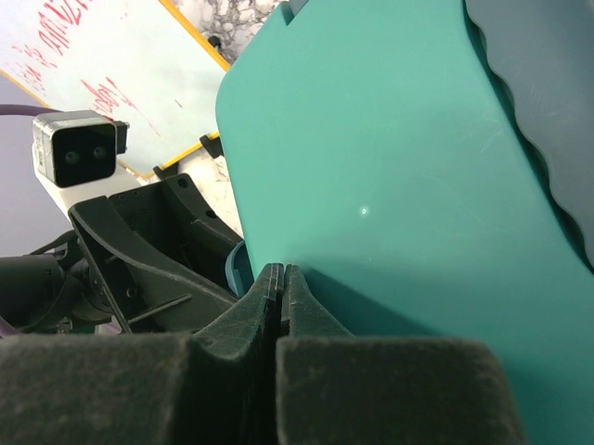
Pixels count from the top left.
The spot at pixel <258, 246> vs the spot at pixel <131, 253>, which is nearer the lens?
The spot at pixel <258, 246>
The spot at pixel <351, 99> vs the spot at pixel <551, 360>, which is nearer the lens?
The spot at pixel <551, 360>
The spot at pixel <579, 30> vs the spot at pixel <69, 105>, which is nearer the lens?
The spot at pixel <579, 30>
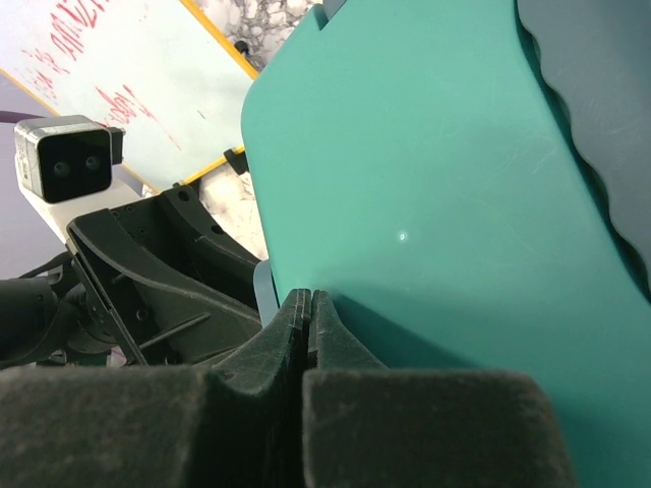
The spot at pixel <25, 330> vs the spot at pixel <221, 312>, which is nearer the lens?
The spot at pixel <221, 312>
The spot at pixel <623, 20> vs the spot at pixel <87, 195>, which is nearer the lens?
The spot at pixel <623, 20>
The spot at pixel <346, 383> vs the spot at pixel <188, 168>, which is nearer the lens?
The spot at pixel <346, 383>
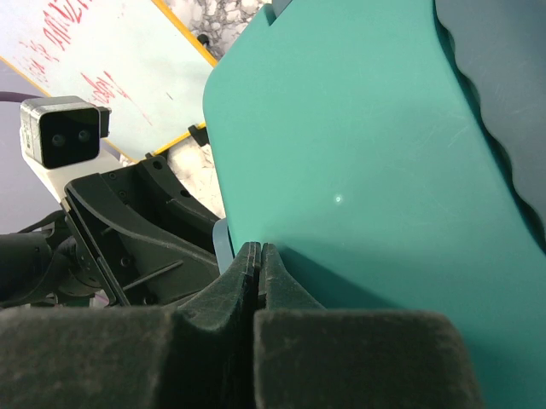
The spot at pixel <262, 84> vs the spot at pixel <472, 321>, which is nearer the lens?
The spot at pixel <472, 321>
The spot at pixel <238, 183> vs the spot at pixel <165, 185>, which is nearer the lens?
The spot at pixel <238, 183>
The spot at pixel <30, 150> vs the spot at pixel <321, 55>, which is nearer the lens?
The spot at pixel <321, 55>
